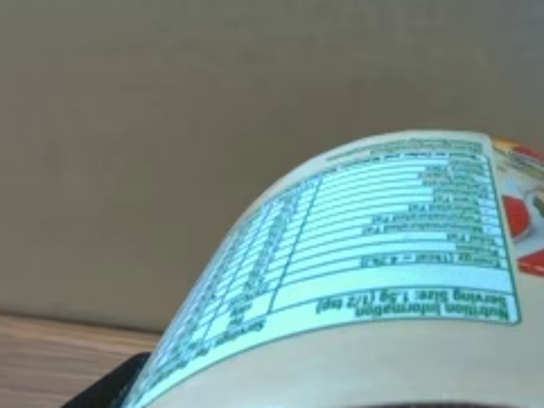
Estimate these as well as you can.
Question: what depth is point <55, 262> at
Use m. Reply in plain English.
Answer: Relative to the camera, point <55, 262> sits at a depth of 0.373 m.

Question: what depth is point <427, 80> at
Use m. Reply in plain English.
Answer: Relative to the camera, point <427, 80> sits at a depth of 0.198 m.

Question: what depth is point <524, 226> at
Use m. Reply in plain English.
Answer: Relative to the camera, point <524, 226> sits at a depth of 0.075 m.

Question: what depth is point <183, 391> at
Use m. Reply in plain English.
Answer: Relative to the camera, point <183, 391> sits at a depth of 0.069 m.

Question: what depth is point <172, 91> at
Use m. Reply in plain English.
Answer: Relative to the camera, point <172, 91> sits at a depth of 0.248 m.

Question: what depth is point <242, 271> at
Use m. Reply in plain English.
Answer: Relative to the camera, point <242, 271> sits at a depth of 0.082 m.

Question: I want to know how far point <215, 39> is from the camera. Use m. Reply in plain English.
Answer: The distance between the lens and point <215, 39> is 0.222 m.

Question: Kindly provide the distance between point <524, 226> and point <427, 80>. Use m. Reply in plain English.
Answer: Taking depth into account, point <524, 226> and point <427, 80> are 0.129 m apart.

